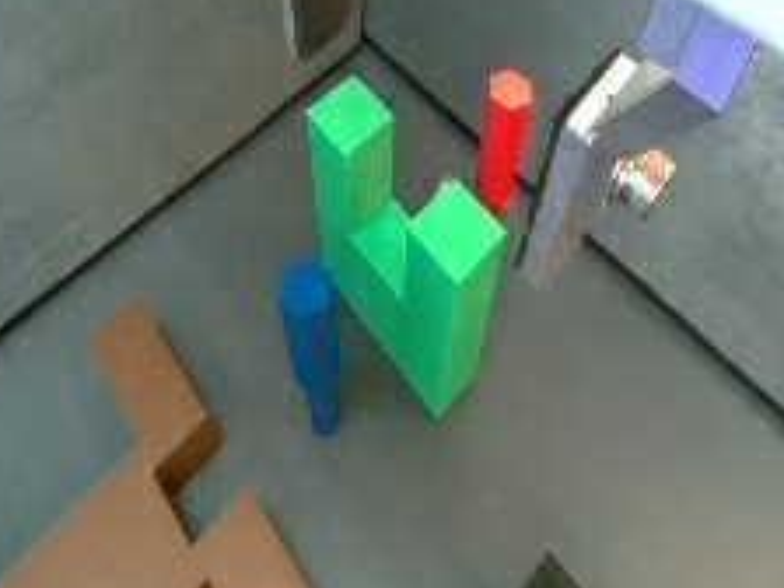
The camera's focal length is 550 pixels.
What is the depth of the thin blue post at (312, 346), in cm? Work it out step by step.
True span ≈ 2.1 cm
Edge pixels: (288, 352), (336, 342)
Apparent span = √((336 − 288)² + (352 − 342)²) = 49 px
Distance from the camera = focal length × true span / apparent span = 550 × 2.1 / 49 = 23.6 cm
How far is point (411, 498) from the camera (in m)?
0.28
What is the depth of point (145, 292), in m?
0.33
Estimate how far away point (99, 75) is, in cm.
33.0
